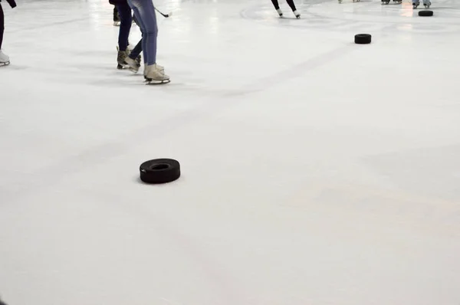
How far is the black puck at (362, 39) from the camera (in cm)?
555.1
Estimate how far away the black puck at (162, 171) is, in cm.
233.6
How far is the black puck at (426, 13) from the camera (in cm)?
742.2
